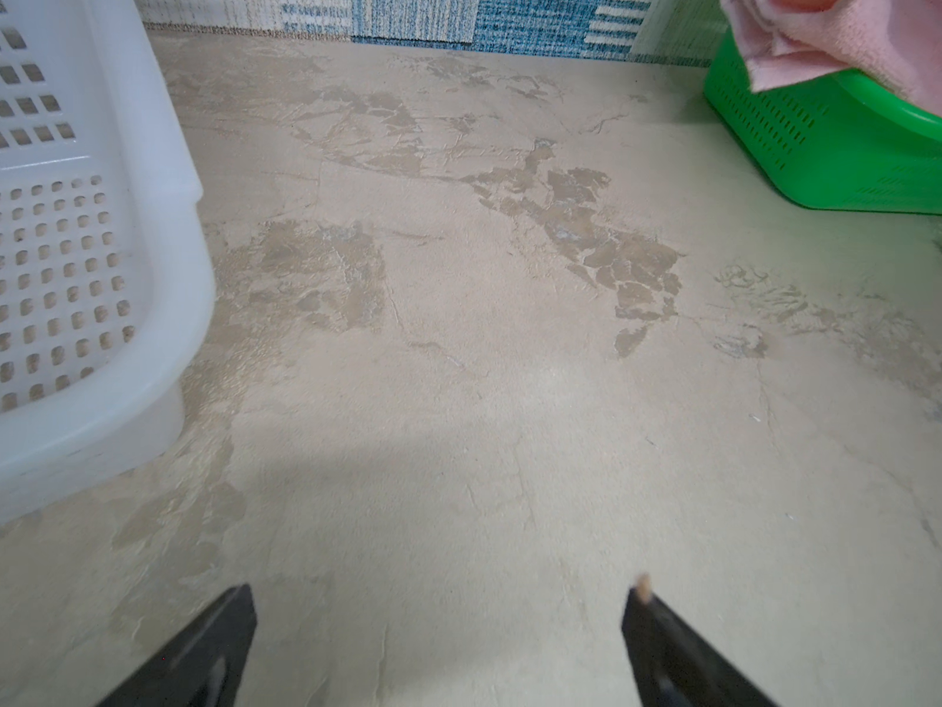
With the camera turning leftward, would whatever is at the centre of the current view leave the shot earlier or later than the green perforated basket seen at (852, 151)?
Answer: later
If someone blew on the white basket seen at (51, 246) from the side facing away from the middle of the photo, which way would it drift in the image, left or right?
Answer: right
